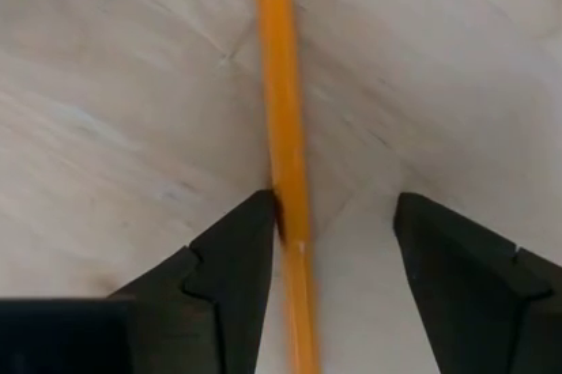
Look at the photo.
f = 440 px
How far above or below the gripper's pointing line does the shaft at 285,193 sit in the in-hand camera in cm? 1.3 cm up.
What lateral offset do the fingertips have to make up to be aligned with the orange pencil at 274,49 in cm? 1.4 cm to the left.
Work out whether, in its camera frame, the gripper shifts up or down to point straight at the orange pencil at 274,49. Up.
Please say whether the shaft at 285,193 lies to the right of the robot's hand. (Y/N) N.
